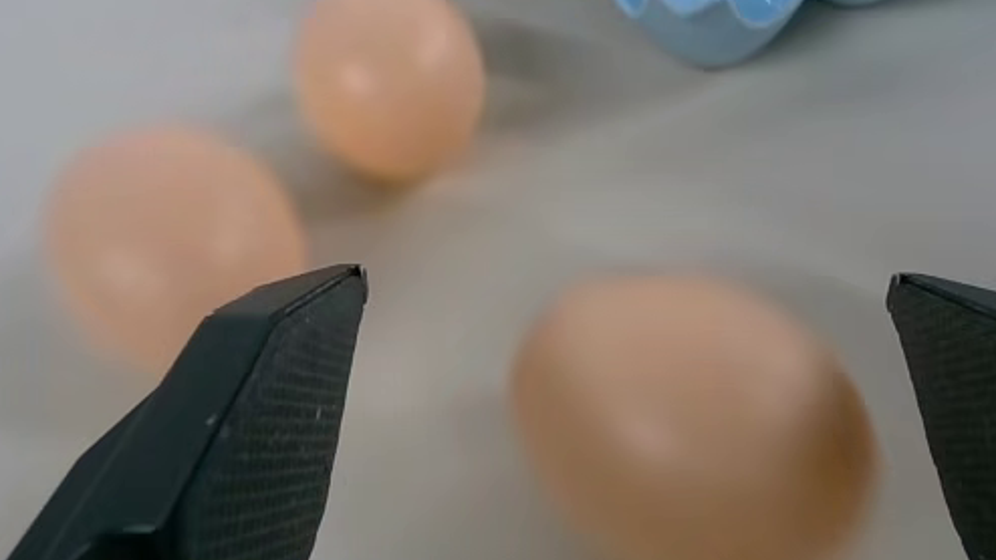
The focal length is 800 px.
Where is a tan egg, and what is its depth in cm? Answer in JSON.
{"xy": [168, 222], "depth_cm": 12.3}
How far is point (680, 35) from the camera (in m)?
0.190
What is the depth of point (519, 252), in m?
0.153
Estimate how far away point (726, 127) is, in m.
0.177
